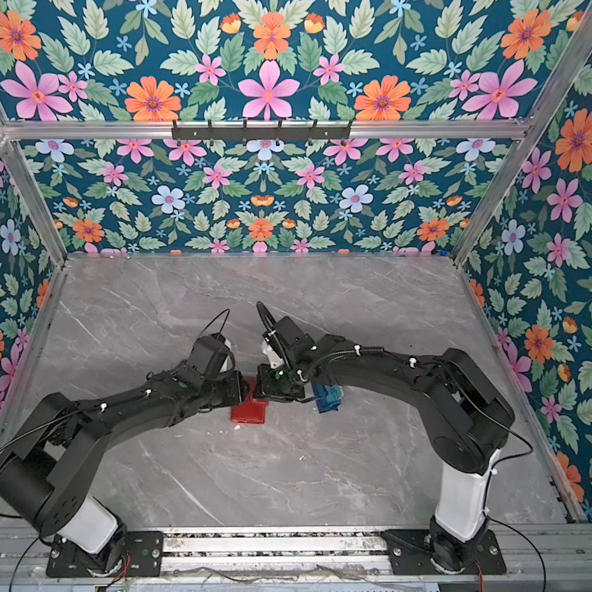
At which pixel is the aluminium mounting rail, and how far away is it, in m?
(204, 555), 0.768 m
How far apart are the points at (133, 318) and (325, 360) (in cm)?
60.1
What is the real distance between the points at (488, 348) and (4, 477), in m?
1.108
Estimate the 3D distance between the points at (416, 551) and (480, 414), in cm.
41.4
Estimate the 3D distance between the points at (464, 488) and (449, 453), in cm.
9.6
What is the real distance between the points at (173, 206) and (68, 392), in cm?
54.4
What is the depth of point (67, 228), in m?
1.206
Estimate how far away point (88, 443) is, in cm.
45.7
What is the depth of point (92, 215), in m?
1.161
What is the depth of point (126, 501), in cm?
82.5
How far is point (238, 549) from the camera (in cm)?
77.9
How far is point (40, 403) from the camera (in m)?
0.489
